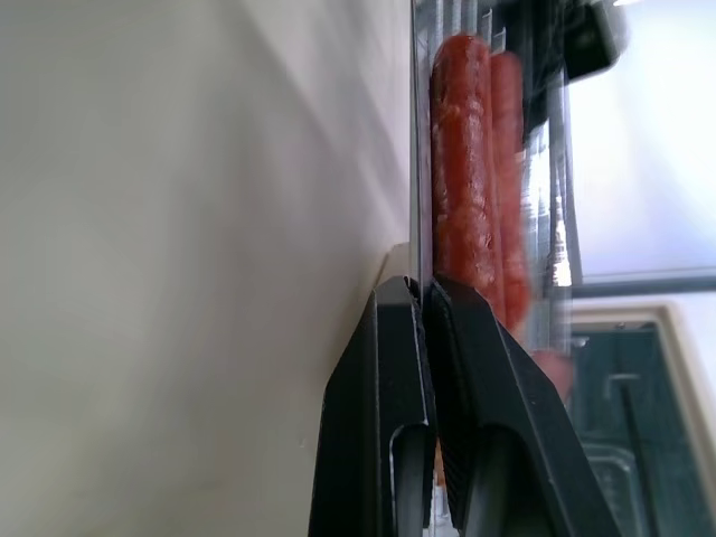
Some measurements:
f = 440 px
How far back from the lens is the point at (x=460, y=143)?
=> 0.103 m
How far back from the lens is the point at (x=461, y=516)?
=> 0.064 m
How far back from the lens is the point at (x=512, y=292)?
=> 0.108 m
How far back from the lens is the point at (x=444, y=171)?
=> 0.103 m
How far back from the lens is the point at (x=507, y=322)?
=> 0.106 m
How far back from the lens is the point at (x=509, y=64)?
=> 0.120 m
